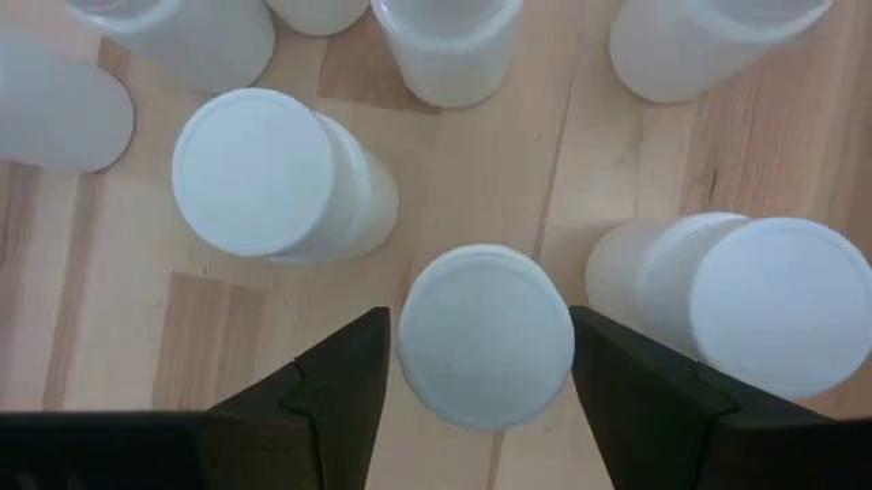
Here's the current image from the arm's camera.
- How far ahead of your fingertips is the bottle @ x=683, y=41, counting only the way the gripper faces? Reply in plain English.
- The along-axis distance from the fingertips to the bottle @ x=683, y=41 works out to 1.2 inches.
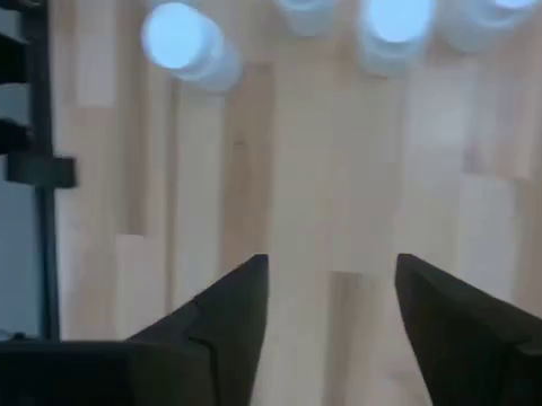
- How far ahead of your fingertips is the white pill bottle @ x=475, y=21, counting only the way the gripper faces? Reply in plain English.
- The along-axis distance from the fingertips to the white pill bottle @ x=475, y=21 works out to 5.1 inches.
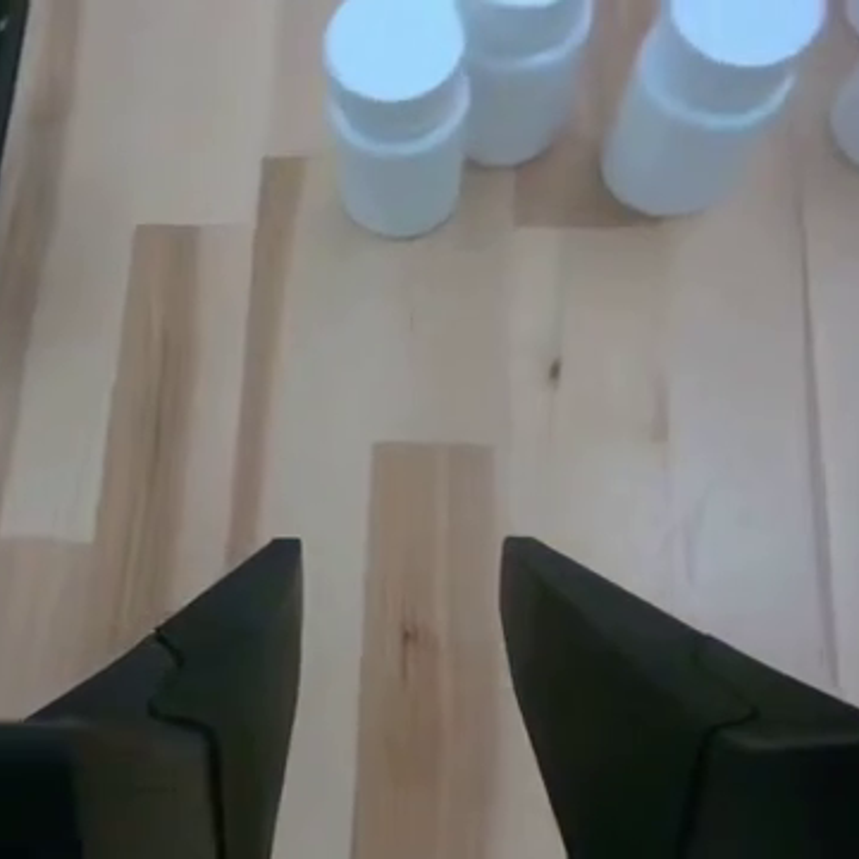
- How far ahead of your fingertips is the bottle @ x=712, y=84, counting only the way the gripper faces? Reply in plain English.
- The along-axis distance from the fingertips to the bottle @ x=712, y=84 works out to 4.5 inches.
